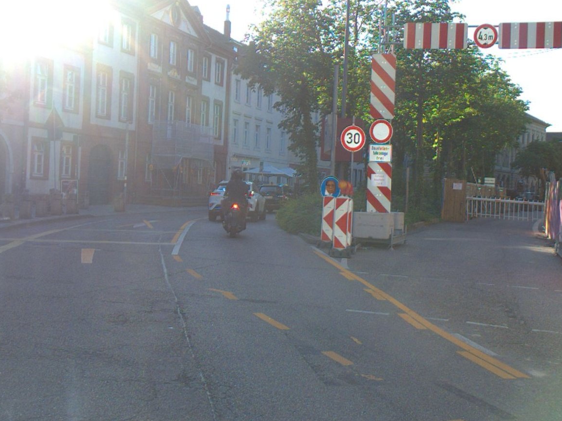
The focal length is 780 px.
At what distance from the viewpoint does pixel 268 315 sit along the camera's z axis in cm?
854

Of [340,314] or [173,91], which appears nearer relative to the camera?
[340,314]

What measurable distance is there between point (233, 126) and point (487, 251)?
44.1m

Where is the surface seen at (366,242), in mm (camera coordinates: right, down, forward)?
(2137, 776, 19651)

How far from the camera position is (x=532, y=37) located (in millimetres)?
18884

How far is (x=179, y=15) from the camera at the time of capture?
168ft

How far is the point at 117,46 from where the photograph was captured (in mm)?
44495

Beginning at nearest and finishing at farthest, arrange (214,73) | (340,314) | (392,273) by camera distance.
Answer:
(340,314) < (392,273) < (214,73)

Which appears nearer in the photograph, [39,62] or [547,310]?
[547,310]

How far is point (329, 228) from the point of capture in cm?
1867

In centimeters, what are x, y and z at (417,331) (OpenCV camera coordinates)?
(140, 118, 807)

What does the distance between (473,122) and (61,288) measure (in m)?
42.3

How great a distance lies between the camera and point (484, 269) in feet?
47.7

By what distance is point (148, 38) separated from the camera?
4743 cm

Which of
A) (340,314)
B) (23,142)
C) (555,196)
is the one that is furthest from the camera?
(23,142)

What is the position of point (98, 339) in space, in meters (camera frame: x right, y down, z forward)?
(-1.62, 1.09, 7.01)

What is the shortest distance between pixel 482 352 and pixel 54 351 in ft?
12.3

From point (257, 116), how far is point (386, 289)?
55.9 m

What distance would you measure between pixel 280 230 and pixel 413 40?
6.45 m

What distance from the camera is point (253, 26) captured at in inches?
1389

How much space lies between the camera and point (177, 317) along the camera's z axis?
27.2 feet

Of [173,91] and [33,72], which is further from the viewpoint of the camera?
[173,91]

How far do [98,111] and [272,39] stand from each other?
12.0 m
